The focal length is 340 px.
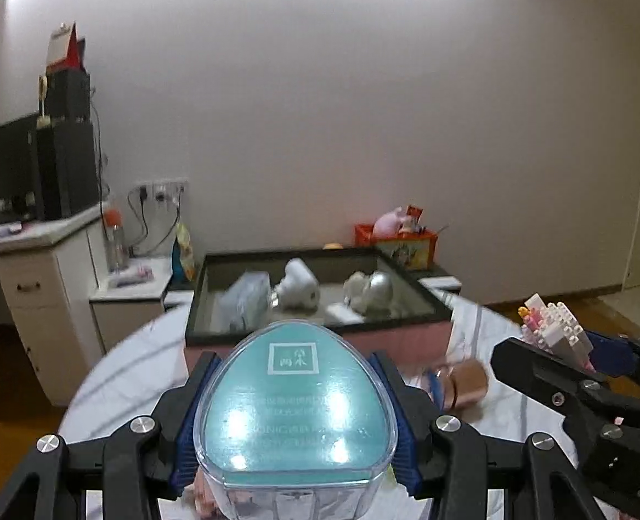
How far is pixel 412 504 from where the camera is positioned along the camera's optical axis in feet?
0.607

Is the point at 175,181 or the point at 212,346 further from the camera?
the point at 175,181

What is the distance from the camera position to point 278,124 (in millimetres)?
1339

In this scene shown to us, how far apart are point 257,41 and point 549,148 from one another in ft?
5.650

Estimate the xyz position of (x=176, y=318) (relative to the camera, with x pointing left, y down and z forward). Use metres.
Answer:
(0.191, 0.078, 0.421)

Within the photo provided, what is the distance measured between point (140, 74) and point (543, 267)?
8.267 feet

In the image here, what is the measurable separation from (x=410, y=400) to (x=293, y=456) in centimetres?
3.6

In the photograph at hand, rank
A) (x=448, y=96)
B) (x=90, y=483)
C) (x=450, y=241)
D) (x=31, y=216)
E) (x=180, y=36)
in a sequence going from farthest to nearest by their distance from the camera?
(x=450, y=241) > (x=448, y=96) > (x=180, y=36) > (x=31, y=216) > (x=90, y=483)

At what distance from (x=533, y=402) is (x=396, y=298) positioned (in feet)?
0.823

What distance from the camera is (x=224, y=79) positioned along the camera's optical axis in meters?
1.226

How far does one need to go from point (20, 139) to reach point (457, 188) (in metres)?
2.076

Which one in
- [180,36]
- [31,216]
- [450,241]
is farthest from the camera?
[450,241]

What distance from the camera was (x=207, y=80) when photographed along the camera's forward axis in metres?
1.215

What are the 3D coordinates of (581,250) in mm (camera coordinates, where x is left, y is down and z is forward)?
(-1929, -85, 1938)

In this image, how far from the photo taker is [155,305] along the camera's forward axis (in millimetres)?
1086

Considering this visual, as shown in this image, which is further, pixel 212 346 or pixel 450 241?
pixel 450 241

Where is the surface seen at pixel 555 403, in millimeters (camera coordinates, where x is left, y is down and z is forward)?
(-85, 49, 90)

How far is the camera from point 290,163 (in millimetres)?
1407

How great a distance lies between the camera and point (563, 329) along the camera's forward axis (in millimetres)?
107

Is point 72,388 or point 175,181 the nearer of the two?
point 72,388

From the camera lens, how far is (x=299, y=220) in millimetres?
1499

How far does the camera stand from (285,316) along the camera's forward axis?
43.4 centimetres

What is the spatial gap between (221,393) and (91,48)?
1680mm
